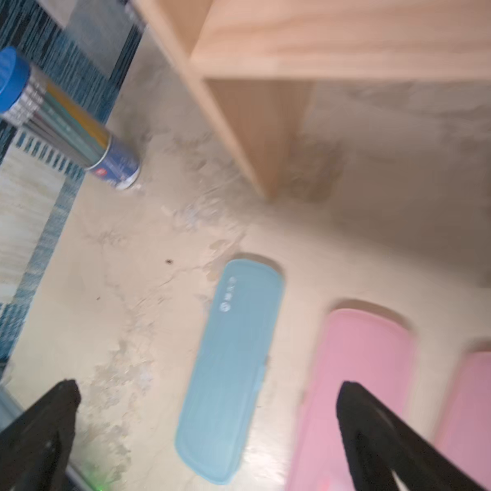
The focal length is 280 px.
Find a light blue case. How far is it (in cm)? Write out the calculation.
Pixel: (224, 387)
Endpoints: (196, 361), (261, 380)
Apparent size = sqrt((261 - 196)^2 + (380 - 361)^2) = 68 px
Physical size: about 8.0 cm
Depth = focal length * physical size / apparent size = 280 * 8.0 / 68 = 32.9 cm
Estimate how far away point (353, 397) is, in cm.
8.7
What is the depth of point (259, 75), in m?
0.149
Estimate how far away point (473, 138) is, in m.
0.274
